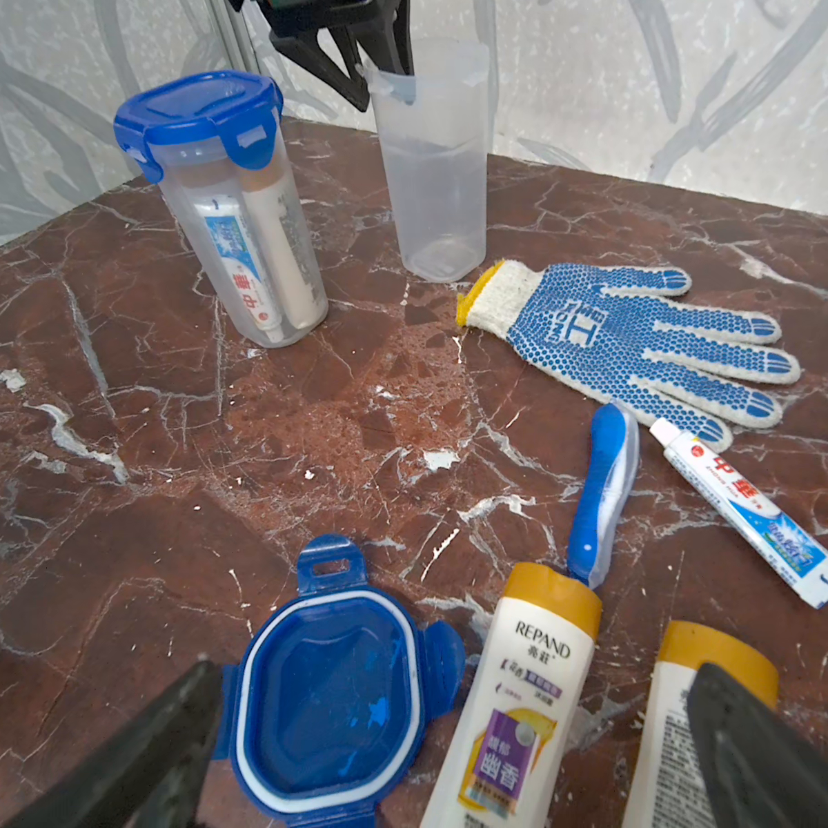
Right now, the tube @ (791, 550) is 8.0 in from the gripper tips.
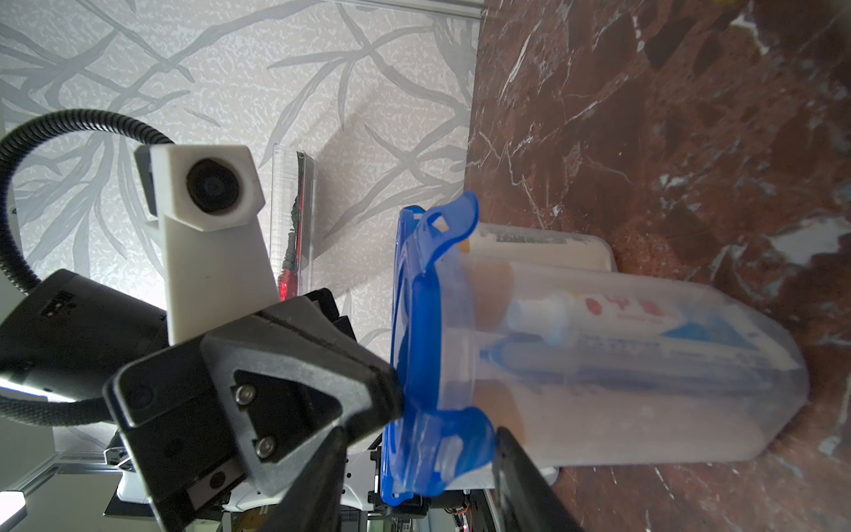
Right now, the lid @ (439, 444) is 0.4 in from the gripper tips.
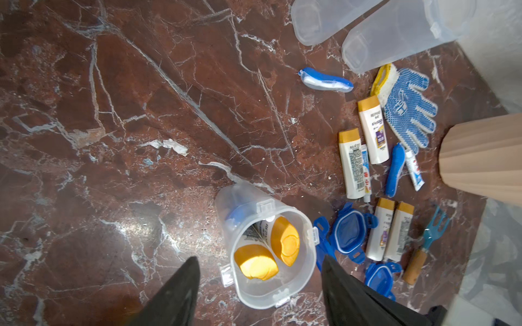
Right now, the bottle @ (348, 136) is 11.4 in from the gripper tips.
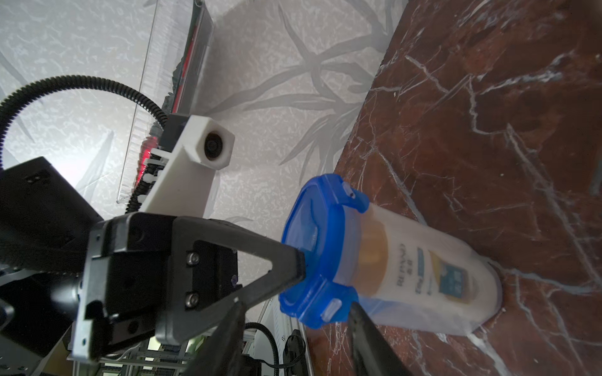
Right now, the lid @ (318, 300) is 0.7 in from the gripper tips.
